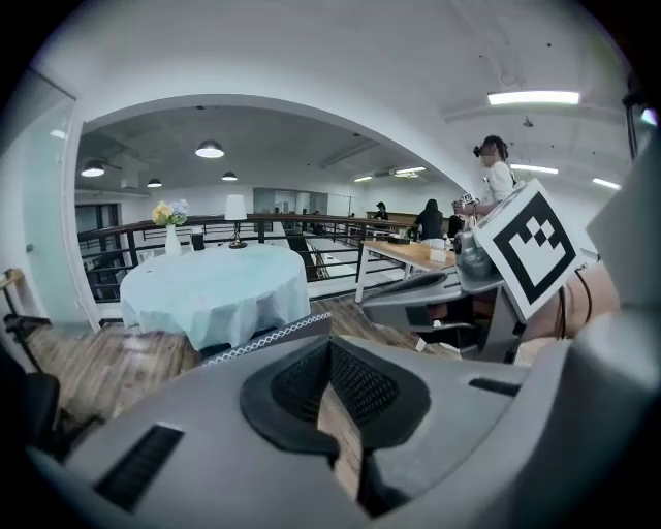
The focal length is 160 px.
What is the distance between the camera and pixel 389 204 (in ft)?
19.285

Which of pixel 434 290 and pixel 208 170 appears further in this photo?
pixel 208 170

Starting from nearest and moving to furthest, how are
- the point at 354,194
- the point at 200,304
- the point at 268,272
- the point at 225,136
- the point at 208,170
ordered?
the point at 200,304 → the point at 268,272 → the point at 225,136 → the point at 208,170 → the point at 354,194

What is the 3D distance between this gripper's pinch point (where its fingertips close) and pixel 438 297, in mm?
77

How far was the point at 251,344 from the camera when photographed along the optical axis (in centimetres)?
20.1

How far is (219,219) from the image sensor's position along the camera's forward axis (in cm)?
122.2

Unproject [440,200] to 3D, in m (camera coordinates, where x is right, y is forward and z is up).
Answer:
(4.094, 4.772, 2.259)

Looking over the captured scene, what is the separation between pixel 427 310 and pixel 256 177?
20.548 feet

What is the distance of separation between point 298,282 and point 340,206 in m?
5.727

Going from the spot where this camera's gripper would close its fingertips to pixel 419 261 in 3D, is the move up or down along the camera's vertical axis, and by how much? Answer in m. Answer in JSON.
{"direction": "up", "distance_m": 0.057}

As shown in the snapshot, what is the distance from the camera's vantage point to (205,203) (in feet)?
14.446

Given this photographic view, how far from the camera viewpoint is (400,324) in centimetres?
11.0

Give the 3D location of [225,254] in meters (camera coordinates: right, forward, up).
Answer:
(-0.634, 0.856, 0.048)

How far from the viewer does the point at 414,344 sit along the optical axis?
1201 mm

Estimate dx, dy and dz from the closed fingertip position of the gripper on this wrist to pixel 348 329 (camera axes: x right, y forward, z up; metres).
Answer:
(0.180, 1.289, -0.579)

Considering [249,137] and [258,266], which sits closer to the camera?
[258,266]

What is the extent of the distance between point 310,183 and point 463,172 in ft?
16.729

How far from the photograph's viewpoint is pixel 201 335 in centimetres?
36.2

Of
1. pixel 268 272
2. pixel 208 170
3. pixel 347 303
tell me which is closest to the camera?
pixel 268 272

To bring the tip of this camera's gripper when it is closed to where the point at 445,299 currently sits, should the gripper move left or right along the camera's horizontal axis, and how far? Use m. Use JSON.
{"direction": "right", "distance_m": 0.075}

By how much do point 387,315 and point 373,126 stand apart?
91.24 inches

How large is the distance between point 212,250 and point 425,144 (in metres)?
3.374

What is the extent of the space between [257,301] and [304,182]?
19.982 feet

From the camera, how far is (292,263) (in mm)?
787

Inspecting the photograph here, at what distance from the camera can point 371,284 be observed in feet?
7.400

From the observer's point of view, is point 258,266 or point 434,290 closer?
point 434,290

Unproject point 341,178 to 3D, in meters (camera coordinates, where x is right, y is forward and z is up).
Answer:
(0.516, 5.912, 3.459)
